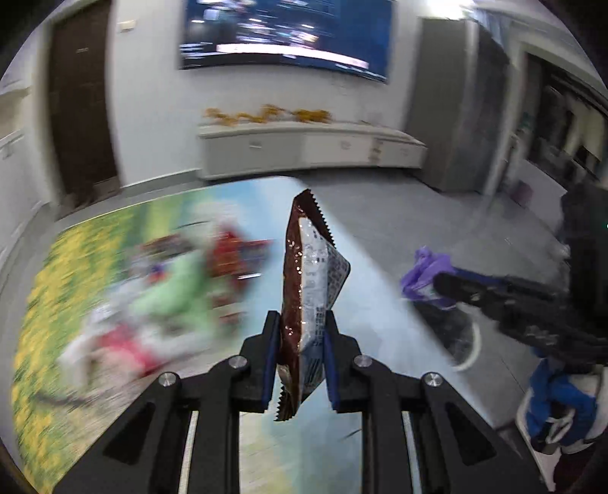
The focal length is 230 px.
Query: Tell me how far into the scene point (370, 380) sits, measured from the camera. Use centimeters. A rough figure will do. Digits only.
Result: 7
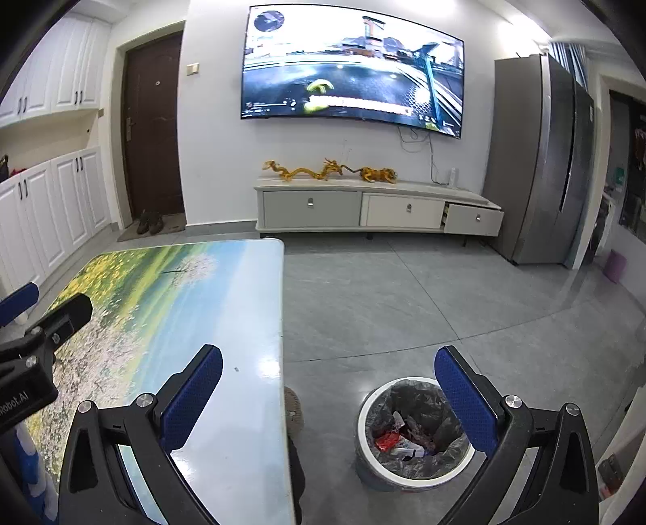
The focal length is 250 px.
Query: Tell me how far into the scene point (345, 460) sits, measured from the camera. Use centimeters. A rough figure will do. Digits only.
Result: 53
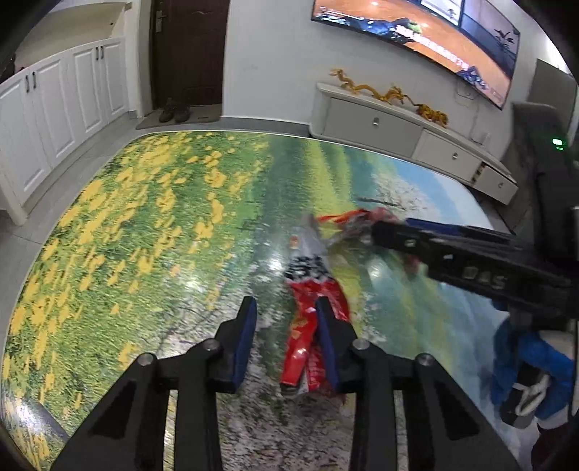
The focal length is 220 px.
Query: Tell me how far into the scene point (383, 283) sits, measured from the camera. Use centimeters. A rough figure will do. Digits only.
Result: 15
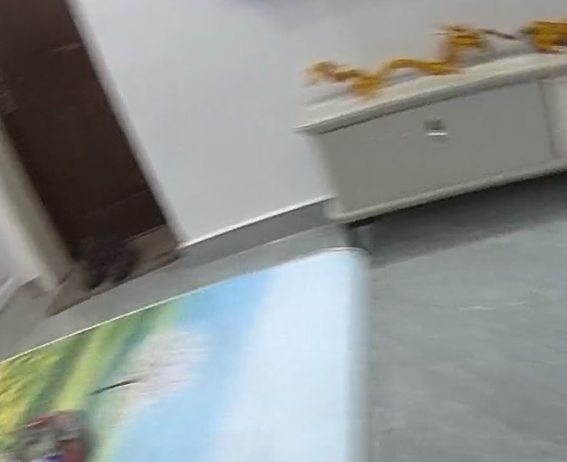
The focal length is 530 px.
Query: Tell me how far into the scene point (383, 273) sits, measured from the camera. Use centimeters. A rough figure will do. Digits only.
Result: 135
